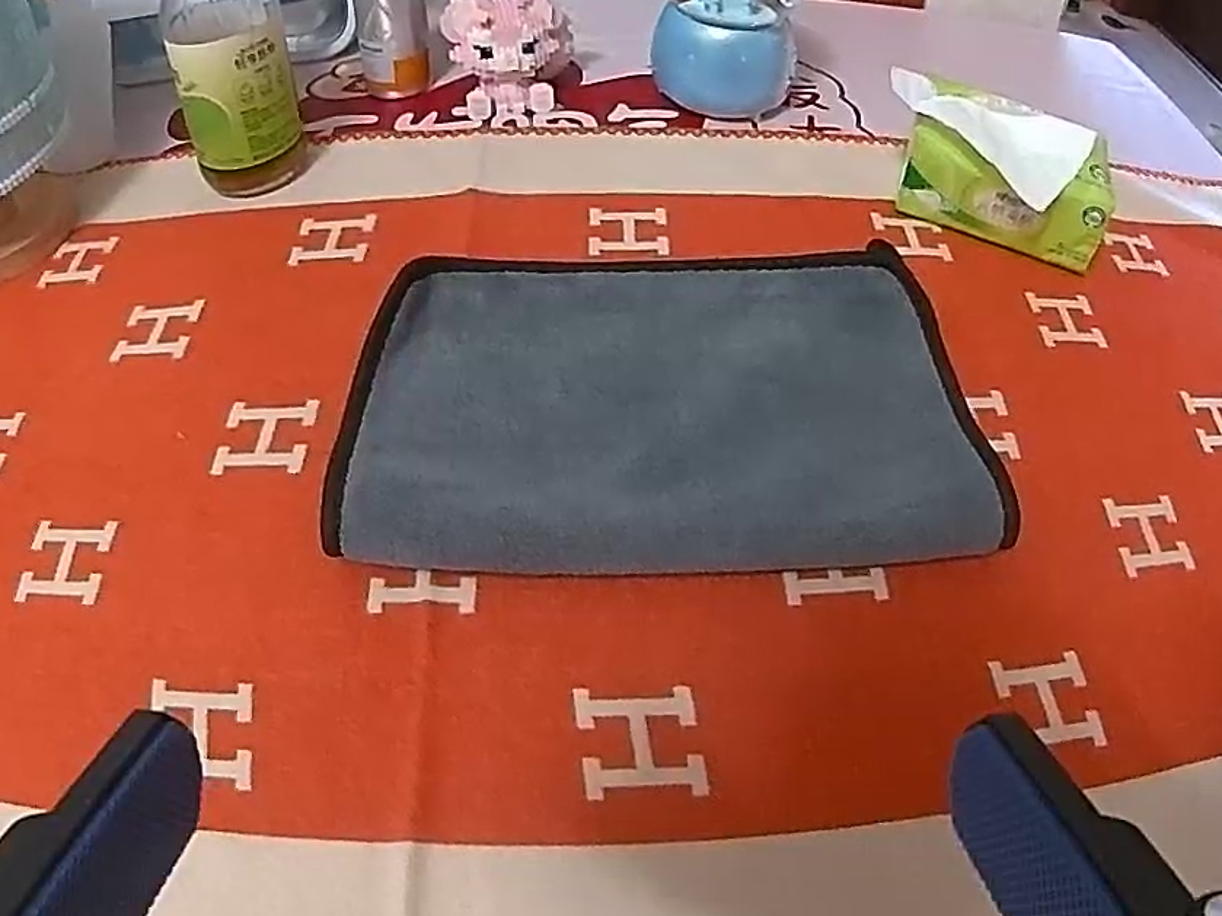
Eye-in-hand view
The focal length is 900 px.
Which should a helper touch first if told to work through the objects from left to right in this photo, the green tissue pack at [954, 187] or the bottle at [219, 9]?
the bottle
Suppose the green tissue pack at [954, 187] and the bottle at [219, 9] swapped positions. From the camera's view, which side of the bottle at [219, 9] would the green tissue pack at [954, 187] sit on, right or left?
left
